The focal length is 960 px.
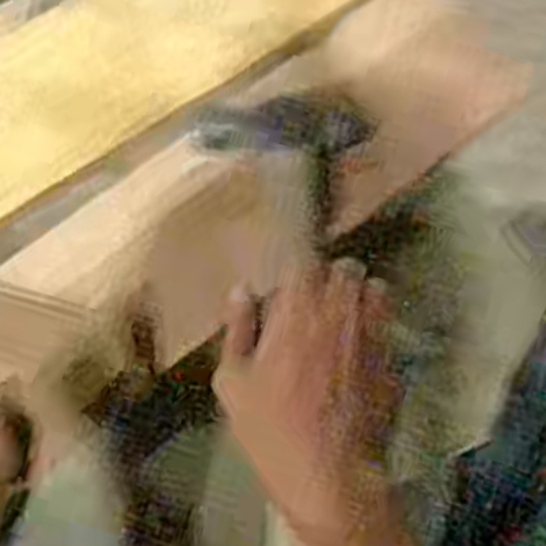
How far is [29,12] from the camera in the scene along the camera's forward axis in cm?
62.4

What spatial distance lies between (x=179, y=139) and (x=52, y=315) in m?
0.132

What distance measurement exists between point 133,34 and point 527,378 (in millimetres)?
319

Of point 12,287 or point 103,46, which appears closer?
point 12,287

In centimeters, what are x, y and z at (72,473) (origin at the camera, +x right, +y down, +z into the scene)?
(-10.9, 10.9, 52.2)

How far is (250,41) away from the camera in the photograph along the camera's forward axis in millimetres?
609

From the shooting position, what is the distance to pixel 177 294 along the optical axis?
540 mm

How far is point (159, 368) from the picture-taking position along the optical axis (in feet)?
1.738

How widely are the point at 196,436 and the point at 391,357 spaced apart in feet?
0.394

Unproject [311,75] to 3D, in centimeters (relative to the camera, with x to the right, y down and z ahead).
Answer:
(2.4, -12.2, 59.2)

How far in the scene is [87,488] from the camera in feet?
1.709

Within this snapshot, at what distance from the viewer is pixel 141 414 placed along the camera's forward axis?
527mm

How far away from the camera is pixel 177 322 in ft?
1.757

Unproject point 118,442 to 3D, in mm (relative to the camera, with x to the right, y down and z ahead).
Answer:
(-85, 93, 525)

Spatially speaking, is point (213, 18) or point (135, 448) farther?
point (213, 18)

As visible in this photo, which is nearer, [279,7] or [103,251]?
[103,251]

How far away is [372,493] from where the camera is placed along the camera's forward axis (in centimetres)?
52.1

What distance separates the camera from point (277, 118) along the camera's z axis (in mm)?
578

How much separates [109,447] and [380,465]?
0.147m

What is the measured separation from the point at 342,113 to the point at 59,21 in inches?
7.90

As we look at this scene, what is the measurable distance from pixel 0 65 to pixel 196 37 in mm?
129
